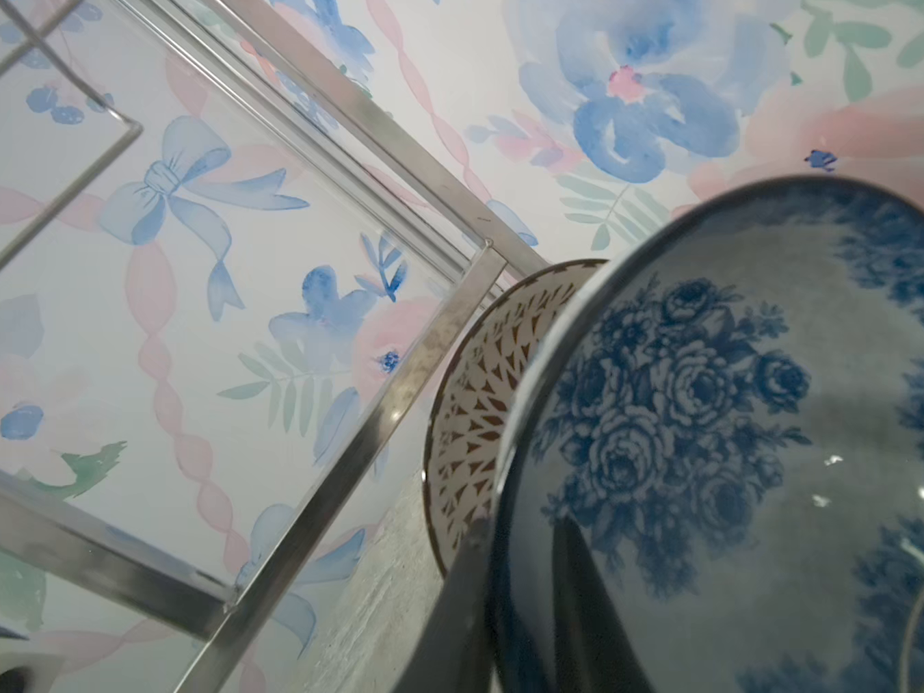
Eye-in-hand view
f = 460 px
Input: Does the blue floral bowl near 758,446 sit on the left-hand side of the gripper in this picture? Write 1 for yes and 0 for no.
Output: 0
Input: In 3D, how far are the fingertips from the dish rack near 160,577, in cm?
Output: 13.5
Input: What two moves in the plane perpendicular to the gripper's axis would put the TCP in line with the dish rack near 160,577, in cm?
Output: left 11.9 / down 5.6
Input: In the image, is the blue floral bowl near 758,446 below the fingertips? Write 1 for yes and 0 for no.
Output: 0
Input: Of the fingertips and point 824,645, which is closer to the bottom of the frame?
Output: point 824,645
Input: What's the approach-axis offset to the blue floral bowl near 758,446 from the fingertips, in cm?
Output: 2.8
